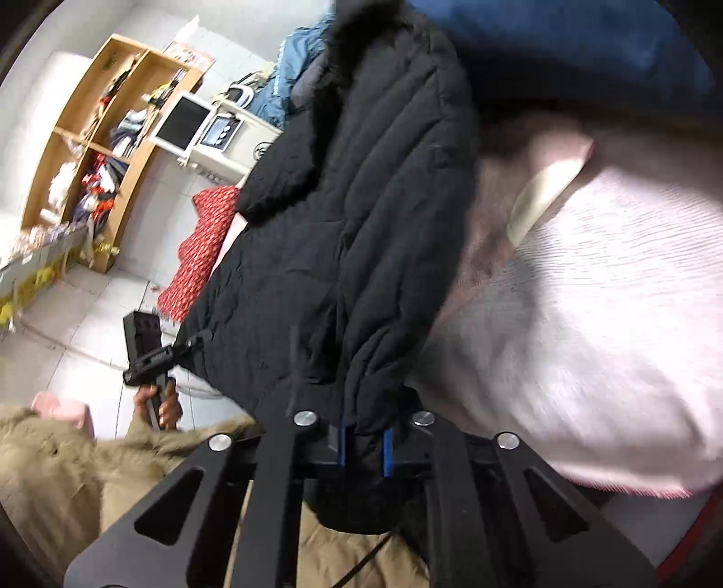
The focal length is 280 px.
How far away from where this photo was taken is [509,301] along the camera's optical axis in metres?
0.130

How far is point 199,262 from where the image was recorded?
771 millimetres

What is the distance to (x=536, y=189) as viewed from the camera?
129mm

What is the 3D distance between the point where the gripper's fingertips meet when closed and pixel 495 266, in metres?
0.092

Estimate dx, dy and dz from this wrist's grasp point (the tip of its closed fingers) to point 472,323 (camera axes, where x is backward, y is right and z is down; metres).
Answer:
(-0.017, 0.062, -0.019)

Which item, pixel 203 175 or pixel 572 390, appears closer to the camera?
pixel 572 390

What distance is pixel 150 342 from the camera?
1.172 ft

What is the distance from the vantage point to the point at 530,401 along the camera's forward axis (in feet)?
0.338

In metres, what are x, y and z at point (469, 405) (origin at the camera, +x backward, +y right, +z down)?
(-0.134, 0.059, 0.061)

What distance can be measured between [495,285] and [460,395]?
0.064m

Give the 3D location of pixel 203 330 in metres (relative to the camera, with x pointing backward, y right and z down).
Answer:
(-0.366, -0.235, 0.057)

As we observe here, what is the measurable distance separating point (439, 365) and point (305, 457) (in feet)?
0.350

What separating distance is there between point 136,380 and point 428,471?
42.9 cm

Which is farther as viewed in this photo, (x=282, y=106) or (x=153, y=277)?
(x=153, y=277)

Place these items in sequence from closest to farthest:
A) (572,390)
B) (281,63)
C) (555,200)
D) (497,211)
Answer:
(572,390), (555,200), (497,211), (281,63)

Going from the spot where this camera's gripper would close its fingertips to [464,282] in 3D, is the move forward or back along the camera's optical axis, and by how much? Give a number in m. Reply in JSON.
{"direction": "forward", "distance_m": 0.030}

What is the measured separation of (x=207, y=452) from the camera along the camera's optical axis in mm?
61

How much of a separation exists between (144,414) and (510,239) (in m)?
0.522

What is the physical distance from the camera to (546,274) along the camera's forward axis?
0.116 metres

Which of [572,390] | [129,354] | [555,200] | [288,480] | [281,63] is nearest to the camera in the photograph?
[288,480]

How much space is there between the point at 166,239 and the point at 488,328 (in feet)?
6.943

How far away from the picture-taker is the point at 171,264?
168.1 centimetres

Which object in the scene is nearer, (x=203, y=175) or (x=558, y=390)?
(x=558, y=390)

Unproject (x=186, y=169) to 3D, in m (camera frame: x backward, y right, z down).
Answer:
(-1.553, -1.241, -0.876)

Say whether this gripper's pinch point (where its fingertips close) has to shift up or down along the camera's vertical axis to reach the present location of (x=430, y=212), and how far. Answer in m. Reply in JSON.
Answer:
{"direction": "up", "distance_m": 0.062}

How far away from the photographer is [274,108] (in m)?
1.368

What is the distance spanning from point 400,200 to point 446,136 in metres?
0.030
